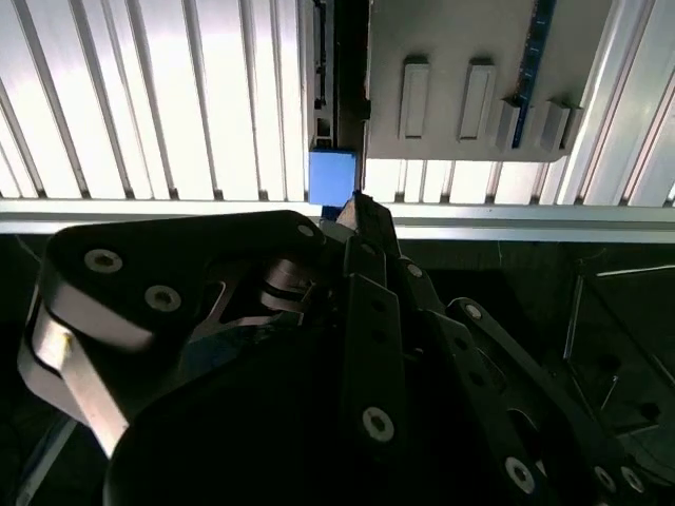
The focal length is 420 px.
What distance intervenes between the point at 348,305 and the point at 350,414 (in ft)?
0.09

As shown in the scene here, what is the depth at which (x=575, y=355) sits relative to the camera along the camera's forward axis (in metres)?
1.35

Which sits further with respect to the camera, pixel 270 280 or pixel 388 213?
pixel 388 213

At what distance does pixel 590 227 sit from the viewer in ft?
1.24

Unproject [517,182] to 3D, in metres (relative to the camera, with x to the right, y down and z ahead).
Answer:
(0.155, -0.058, 0.356)

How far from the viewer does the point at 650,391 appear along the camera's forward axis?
4.553 ft

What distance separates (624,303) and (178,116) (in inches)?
52.77

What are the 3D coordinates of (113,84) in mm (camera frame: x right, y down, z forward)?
(-172, -128, 320)

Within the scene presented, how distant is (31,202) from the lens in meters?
0.38

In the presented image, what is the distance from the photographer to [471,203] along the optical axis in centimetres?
37.0

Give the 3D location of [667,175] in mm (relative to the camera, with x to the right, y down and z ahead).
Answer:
(279, -63, 348)

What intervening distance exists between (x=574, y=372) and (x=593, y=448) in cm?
150.6

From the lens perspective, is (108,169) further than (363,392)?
Yes

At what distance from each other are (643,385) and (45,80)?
173.5 cm

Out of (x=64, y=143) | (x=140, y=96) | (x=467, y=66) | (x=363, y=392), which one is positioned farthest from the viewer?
(x=64, y=143)

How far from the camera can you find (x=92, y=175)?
1.183ft

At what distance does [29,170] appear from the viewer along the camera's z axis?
359 mm

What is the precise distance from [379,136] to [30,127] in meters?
0.28

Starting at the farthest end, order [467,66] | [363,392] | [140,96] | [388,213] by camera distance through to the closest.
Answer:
1. [140,96]
2. [467,66]
3. [388,213]
4. [363,392]

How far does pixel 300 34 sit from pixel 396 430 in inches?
11.76

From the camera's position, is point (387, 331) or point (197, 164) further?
point (197, 164)

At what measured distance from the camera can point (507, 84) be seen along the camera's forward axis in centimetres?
30.5

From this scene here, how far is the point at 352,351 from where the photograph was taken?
0.251 feet
